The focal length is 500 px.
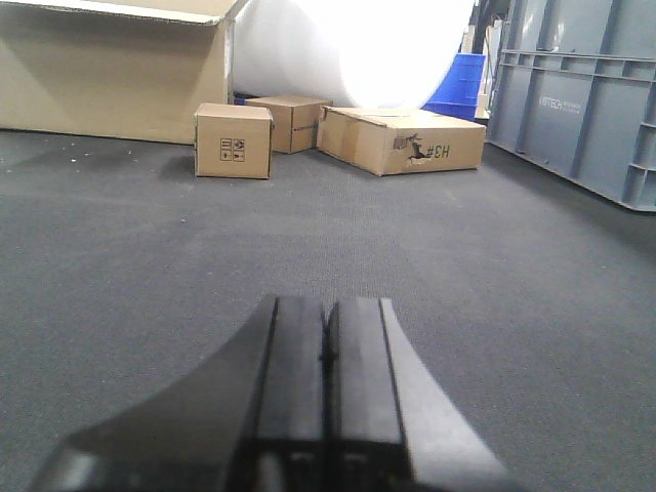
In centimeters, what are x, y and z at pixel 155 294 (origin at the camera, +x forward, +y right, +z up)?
(43.0, -13.5, -6.0)

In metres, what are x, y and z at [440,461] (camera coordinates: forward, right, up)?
(0.065, 0.016, -0.030)

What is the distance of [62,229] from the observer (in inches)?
21.52

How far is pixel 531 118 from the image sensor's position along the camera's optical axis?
1071mm

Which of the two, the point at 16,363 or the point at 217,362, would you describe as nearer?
the point at 217,362

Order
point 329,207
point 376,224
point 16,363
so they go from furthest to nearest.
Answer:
point 329,207 > point 376,224 > point 16,363

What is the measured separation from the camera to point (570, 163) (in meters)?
0.916

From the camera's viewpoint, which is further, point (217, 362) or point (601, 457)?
point (601, 457)

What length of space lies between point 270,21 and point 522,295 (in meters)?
0.827

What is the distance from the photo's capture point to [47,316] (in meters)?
0.387

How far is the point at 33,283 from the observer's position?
43.2 cm

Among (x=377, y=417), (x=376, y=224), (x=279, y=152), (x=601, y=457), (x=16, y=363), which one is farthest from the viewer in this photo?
(x=279, y=152)

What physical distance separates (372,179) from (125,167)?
1.300 feet

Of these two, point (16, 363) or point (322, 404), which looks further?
point (16, 363)

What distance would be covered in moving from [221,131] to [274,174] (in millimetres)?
114

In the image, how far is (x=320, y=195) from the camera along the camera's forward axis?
0.741 m

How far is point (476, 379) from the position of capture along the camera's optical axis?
0.355m

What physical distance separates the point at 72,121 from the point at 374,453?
102.7 cm

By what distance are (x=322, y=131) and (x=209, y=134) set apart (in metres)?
0.307

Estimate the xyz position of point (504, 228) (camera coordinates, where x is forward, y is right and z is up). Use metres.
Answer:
(0.674, 0.251, -0.006)

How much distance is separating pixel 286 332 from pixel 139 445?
0.040m

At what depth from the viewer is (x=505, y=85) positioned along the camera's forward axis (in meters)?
1.176

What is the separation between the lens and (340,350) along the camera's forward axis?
0.091m
